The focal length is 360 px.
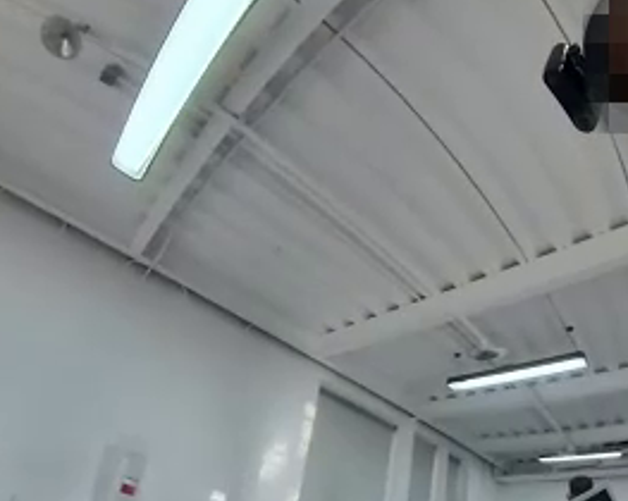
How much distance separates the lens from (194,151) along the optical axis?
186.7 centimetres

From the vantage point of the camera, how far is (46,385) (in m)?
1.863

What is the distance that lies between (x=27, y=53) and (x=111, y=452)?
2414mm

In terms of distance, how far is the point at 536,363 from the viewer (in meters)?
2.677

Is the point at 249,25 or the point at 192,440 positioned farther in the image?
the point at 192,440

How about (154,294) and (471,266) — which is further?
(154,294)

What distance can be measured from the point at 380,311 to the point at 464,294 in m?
0.730

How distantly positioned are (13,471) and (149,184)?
2.116 m

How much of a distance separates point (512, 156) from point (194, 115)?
164.4 centimetres

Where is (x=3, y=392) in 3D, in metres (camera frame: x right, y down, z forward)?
(-1.967, 0.792, 1.647)

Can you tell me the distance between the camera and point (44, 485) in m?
1.526

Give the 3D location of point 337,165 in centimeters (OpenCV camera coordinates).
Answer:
(13.5, -47.1, 209.6)

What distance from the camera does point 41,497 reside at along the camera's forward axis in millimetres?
1477

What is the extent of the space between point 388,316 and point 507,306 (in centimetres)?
94.4

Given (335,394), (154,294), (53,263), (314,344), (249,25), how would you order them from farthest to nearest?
(335,394) > (314,344) > (154,294) > (53,263) > (249,25)

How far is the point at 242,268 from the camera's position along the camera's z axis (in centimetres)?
290.9

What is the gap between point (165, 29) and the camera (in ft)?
5.266

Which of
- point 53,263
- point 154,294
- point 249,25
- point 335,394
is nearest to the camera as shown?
point 249,25

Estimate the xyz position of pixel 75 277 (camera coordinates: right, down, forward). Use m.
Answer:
(-1.766, 0.120, 2.363)

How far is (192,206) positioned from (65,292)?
113.2 centimetres

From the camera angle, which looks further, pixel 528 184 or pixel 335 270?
pixel 335 270

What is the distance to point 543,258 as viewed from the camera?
227.6 cm

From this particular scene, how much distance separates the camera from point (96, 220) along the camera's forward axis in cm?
249.0
